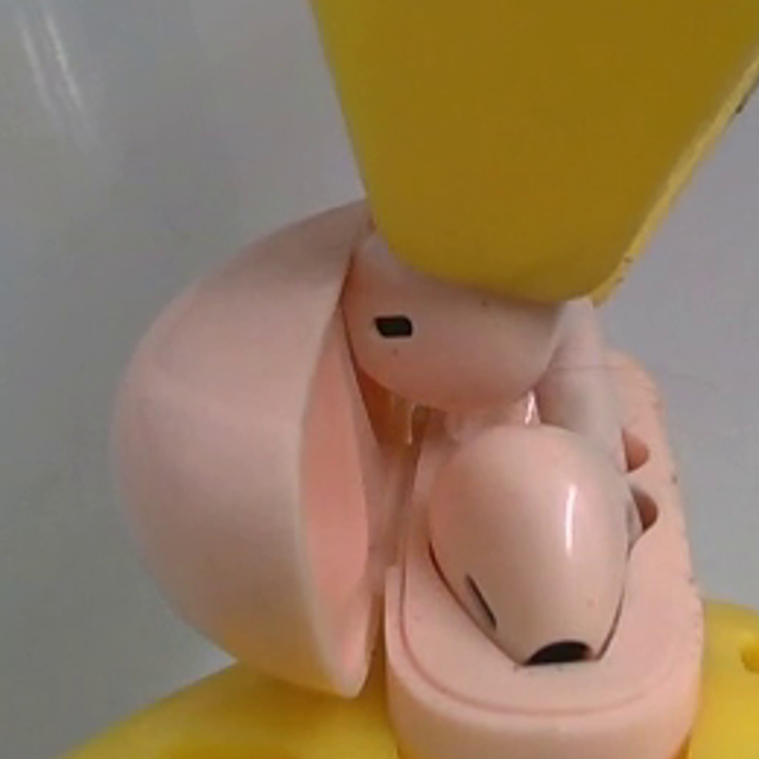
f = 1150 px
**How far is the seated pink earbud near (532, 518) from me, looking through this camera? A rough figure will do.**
7 centimeters

